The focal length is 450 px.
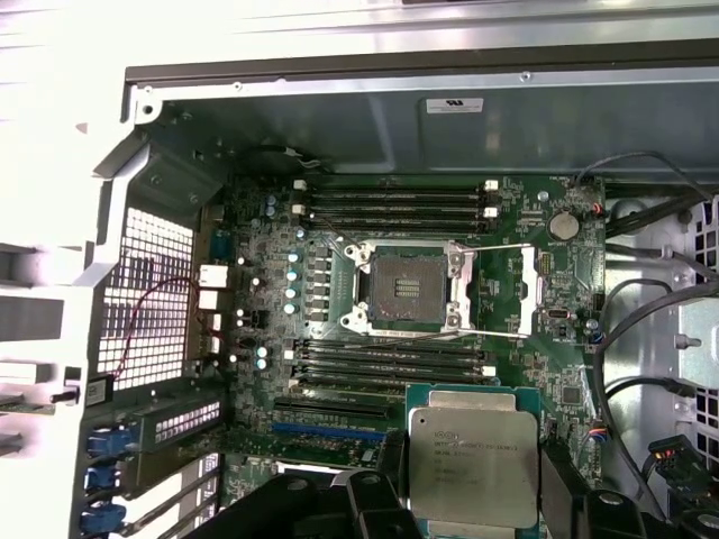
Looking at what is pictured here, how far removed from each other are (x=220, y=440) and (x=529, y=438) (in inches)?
8.82

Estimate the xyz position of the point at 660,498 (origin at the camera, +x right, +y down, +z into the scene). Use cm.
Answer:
(19.4, 14.1, 28.3)

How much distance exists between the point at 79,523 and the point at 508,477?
0.22 m

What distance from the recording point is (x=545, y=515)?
0.417 feet

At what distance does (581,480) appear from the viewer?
0.380ft

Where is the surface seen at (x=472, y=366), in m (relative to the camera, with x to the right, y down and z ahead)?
(0.082, 0.063, 0.317)

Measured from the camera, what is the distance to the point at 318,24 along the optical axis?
0.39 metres

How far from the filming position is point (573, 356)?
0.31 meters

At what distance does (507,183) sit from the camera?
1.078 ft

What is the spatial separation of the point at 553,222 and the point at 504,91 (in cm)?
14.3

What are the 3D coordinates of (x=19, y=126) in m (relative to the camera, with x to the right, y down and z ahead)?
(-0.335, -0.151, 0.437)

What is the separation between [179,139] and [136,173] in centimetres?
3.6

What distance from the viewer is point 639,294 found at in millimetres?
317

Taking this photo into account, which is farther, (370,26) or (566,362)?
(370,26)

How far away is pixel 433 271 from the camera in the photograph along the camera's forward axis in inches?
13.01

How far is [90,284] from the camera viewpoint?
8.70 inches

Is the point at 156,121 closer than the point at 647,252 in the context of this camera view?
Yes

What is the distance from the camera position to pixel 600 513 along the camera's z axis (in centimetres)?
9.6

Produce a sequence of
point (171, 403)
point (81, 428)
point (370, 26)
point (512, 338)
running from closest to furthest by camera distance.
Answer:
point (81, 428)
point (171, 403)
point (512, 338)
point (370, 26)

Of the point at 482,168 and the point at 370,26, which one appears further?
the point at 370,26

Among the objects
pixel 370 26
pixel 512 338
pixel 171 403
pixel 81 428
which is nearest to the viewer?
pixel 81 428

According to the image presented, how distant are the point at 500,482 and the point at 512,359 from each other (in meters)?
0.19

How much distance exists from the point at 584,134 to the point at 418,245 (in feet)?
0.43
